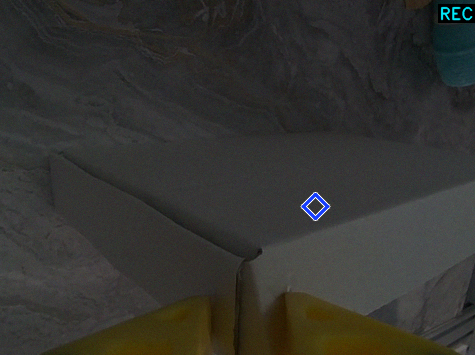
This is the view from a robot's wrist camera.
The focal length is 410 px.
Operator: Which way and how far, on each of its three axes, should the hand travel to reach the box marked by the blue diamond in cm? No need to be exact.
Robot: 2 to the right, 1 up and 3 forward
